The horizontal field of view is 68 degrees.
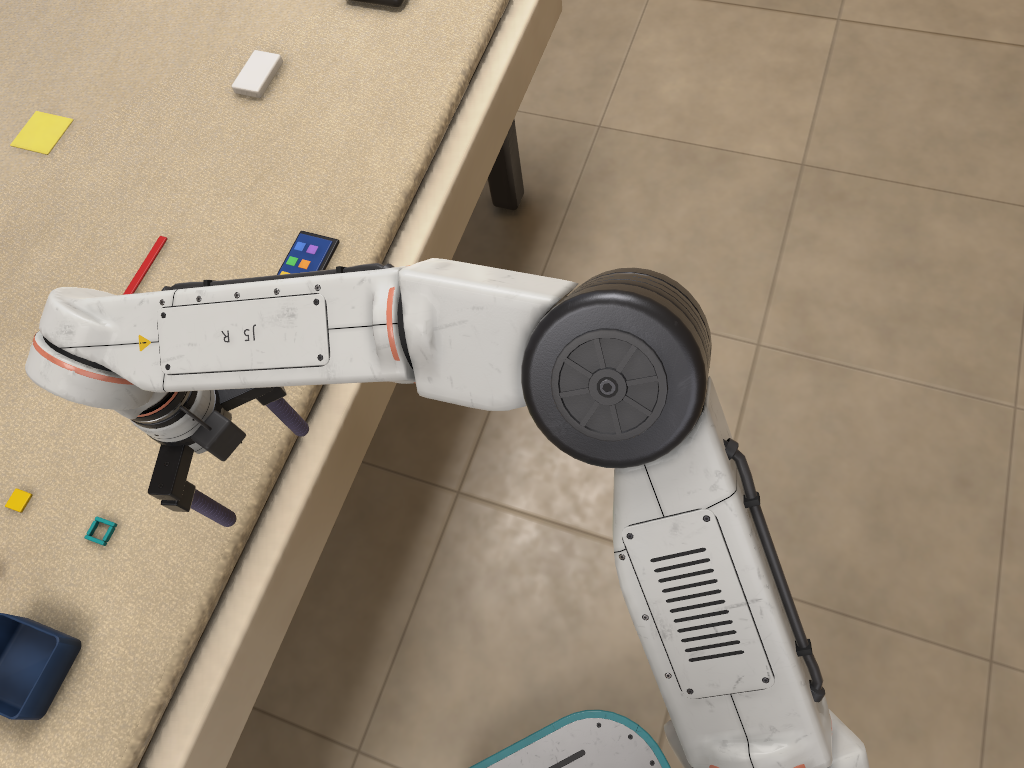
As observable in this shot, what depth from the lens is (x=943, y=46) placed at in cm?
226.7

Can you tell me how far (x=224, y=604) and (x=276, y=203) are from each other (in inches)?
26.34

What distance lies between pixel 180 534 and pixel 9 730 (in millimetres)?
312

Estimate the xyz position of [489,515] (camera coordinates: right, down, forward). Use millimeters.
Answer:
(-54, 315, 1802)

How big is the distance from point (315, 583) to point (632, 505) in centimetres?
149.1

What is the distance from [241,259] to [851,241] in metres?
1.569

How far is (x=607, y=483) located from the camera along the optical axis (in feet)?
5.923

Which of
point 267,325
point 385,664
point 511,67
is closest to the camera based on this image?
point 267,325

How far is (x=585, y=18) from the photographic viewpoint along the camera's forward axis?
8.116 ft

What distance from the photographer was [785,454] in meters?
1.790

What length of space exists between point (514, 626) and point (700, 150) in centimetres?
143.6

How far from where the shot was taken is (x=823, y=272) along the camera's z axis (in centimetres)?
198.6

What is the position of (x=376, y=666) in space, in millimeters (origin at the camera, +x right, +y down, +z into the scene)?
(-303, 632, 1683)

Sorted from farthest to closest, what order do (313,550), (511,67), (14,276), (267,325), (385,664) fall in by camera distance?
(385,664), (511,67), (14,276), (313,550), (267,325)

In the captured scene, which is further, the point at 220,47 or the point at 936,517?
the point at 936,517

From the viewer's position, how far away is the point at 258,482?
3.574 feet

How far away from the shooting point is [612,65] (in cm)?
237.4

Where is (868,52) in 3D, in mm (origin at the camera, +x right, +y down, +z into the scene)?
(1085, -1009, 2288)

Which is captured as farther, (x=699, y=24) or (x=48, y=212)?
(x=699, y=24)

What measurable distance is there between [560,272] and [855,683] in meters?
1.208

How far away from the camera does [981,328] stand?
1873mm

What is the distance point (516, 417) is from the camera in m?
1.902

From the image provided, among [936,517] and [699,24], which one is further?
[699,24]
